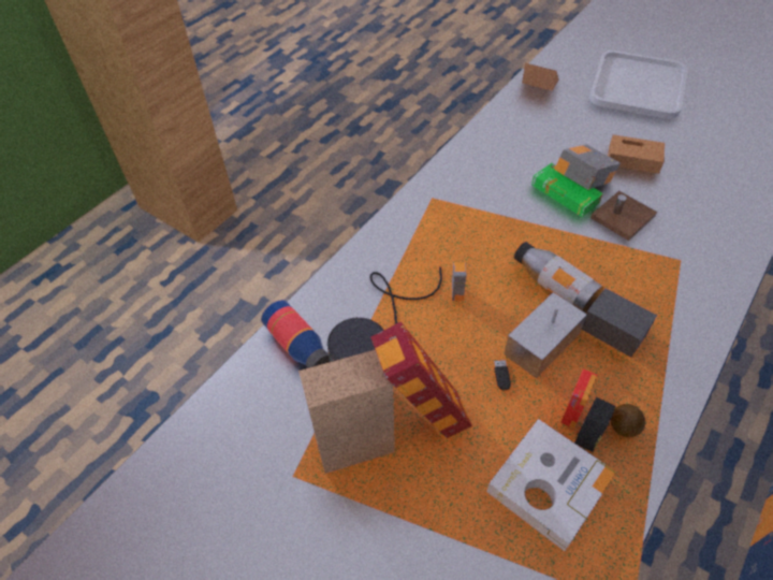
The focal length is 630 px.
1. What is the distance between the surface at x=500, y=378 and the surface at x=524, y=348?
4.8 cm.
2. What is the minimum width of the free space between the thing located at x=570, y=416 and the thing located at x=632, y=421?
3.1 cm.
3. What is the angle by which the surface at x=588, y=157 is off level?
20 deg.
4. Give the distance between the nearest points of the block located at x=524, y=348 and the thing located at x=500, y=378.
0.9 cm.
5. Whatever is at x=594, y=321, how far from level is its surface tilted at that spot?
89 deg.
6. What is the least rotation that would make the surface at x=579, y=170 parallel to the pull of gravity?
21 deg.
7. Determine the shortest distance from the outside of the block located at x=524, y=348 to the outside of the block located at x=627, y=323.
0.8 cm.
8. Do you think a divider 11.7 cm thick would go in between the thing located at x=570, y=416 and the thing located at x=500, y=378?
No.
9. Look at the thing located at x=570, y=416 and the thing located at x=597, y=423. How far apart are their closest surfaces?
0.6 cm.
